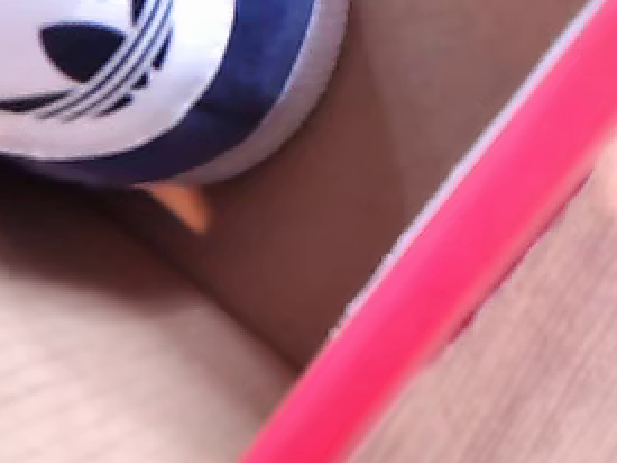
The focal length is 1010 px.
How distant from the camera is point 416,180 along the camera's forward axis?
193mm

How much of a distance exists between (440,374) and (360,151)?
4.5cm

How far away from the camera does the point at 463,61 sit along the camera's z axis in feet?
0.62

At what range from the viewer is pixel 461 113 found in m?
0.19

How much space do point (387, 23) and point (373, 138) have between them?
2.1 cm

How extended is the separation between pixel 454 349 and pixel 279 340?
3.4 centimetres

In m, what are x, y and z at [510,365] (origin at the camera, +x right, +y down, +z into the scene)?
(0.038, 0.025, 0.187)

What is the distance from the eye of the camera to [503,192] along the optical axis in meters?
0.08

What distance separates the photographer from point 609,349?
18.2cm

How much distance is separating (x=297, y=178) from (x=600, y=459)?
7.8 centimetres

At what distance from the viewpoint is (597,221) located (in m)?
0.18

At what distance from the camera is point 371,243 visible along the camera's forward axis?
19.6cm

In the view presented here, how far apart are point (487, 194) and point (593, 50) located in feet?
0.04

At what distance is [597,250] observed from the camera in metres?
0.18

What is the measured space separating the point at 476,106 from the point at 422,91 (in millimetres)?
11

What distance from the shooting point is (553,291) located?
185 millimetres

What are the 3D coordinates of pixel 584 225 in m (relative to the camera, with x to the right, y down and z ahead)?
(0.050, -0.001, 0.183)

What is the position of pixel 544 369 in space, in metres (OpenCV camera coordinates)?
(0.044, 0.026, 0.185)
